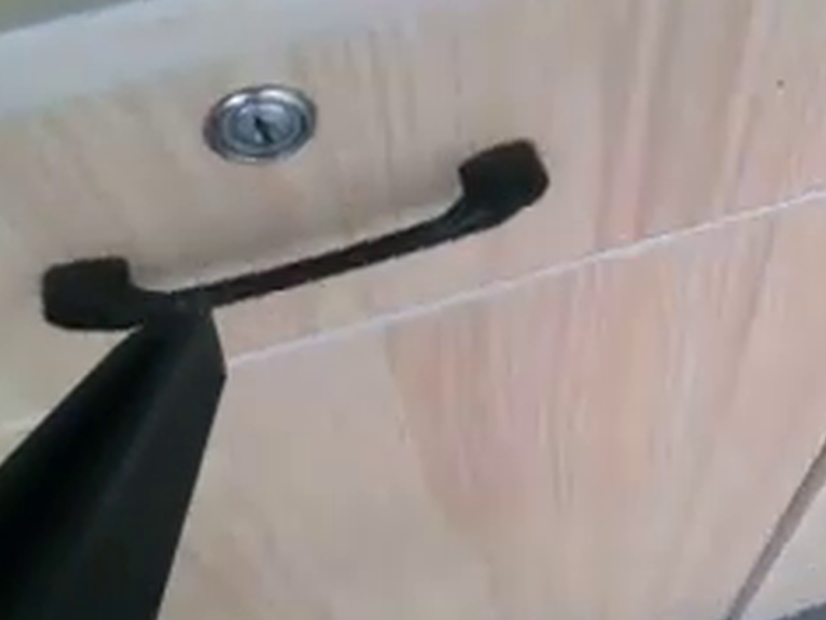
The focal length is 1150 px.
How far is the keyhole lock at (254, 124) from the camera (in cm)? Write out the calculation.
Physical size: about 2.3 cm
Endpoints: (204, 124), (313, 124)
Size in the image = 313 - 204 = 109 px
Depth = focal length * physical size / size in the image = 1150 * 2.3 / 109 = 24.3 cm
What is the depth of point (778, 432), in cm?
59.3
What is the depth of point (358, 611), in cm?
63.2
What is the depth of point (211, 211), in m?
0.273
